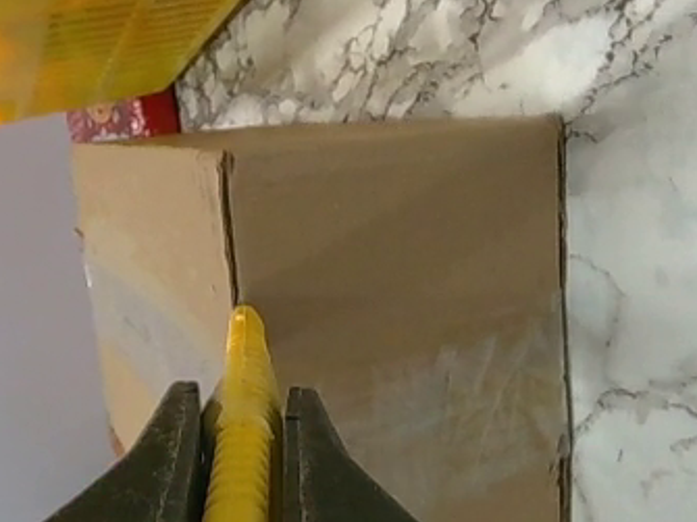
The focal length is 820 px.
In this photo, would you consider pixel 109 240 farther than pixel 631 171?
Yes

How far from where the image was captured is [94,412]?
85.3cm

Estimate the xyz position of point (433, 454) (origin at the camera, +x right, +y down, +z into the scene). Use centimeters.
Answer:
(2.4, 5.5, 23.3)

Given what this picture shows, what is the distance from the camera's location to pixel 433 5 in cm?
29.1

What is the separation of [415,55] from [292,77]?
119mm

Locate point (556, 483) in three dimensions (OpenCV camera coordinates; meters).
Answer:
(0.065, 0.070, 0.260)

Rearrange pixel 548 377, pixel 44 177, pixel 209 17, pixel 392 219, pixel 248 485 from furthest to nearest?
pixel 44 177
pixel 209 17
pixel 548 377
pixel 392 219
pixel 248 485

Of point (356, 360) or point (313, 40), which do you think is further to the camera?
point (313, 40)

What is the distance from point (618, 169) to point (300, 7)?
0.21 metres

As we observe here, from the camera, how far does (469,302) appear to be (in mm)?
232

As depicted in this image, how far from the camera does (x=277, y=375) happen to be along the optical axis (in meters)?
0.21

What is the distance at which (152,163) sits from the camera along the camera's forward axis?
256 mm

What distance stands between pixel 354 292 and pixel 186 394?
8.3 cm

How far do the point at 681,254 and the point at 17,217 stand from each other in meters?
0.75

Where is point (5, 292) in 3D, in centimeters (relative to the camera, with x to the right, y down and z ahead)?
(-35.5, 3.2, 81.8)

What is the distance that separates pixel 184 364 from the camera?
264 mm

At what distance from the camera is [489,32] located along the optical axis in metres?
0.26

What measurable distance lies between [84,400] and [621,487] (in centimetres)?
71.3

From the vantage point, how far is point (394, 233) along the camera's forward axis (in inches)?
8.54

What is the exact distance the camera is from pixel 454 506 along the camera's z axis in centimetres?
24.0

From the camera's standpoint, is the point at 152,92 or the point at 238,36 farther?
the point at 152,92

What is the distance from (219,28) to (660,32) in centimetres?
34.3

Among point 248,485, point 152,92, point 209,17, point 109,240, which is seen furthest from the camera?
point 152,92
